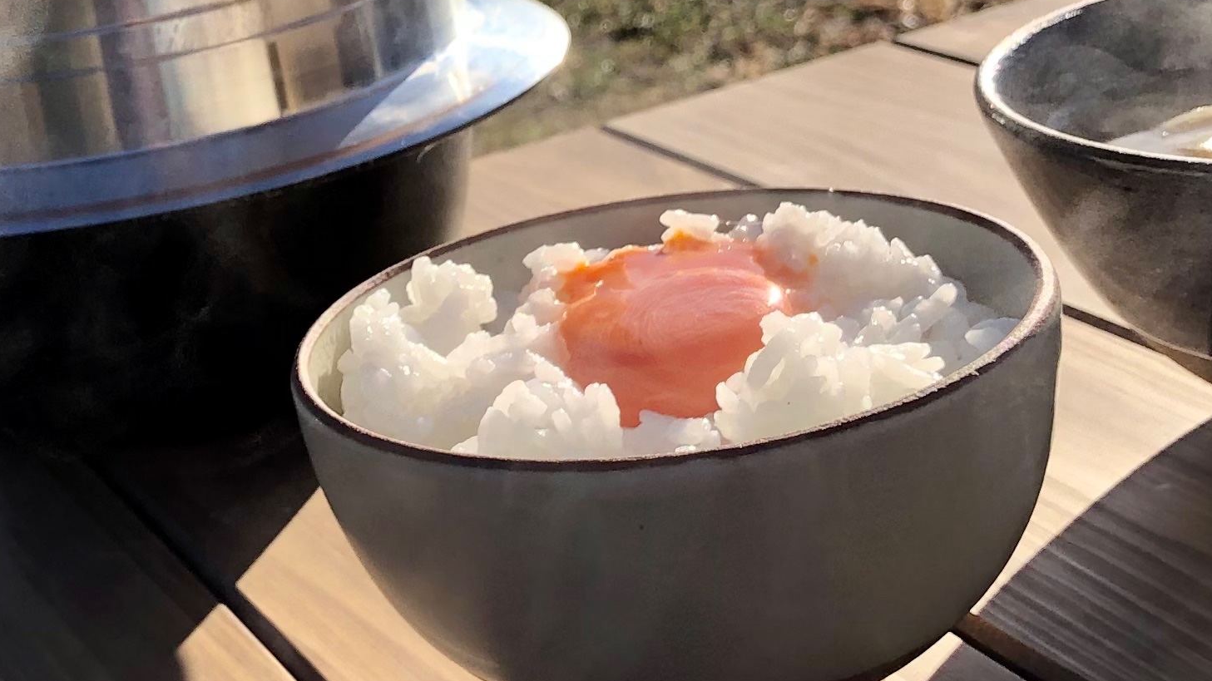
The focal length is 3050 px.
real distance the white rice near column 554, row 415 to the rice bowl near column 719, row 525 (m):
0.041
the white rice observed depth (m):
0.472
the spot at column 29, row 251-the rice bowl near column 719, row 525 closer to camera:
rice bowl near column 719, row 525
